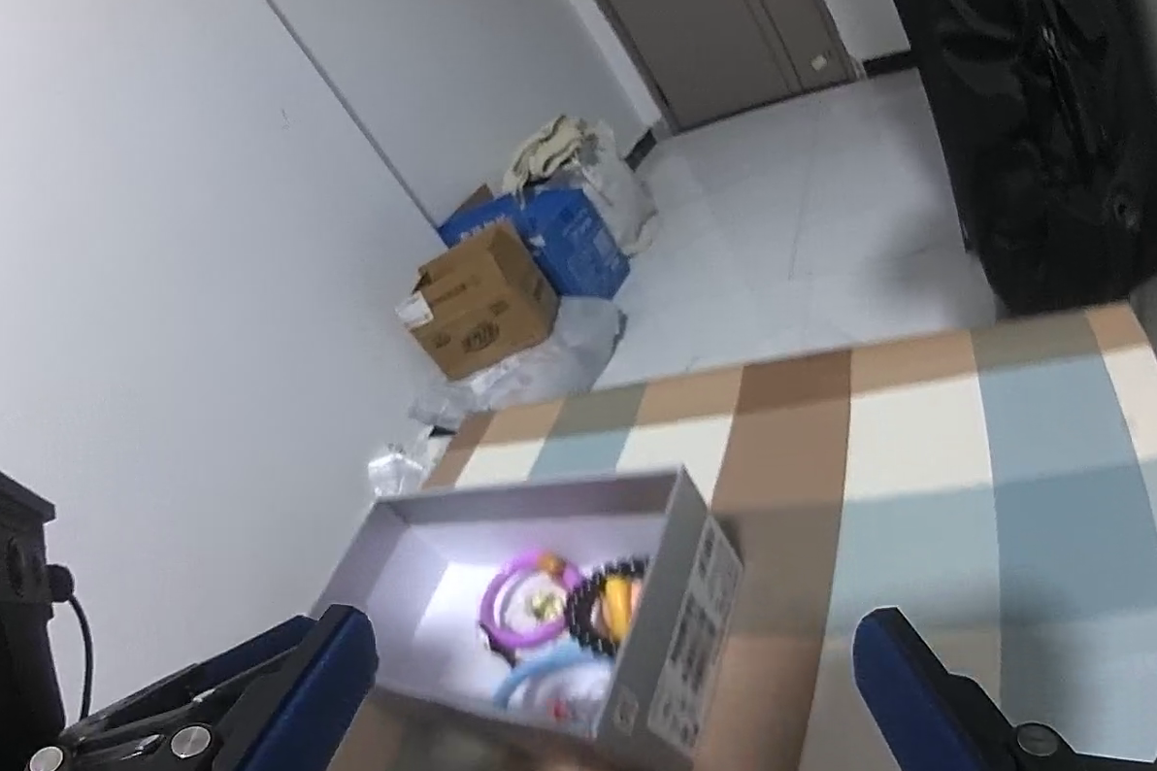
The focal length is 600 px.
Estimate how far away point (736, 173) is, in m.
1.707
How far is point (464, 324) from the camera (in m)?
1.162
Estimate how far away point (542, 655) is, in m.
0.234
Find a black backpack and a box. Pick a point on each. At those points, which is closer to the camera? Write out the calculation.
Black backpack: pixel (1029, 17), depth ≈ 21.6 cm
Box: pixel (479, 302), depth ≈ 113.1 cm
Compare the depths: 21.6 < 113.1
Answer: black backpack
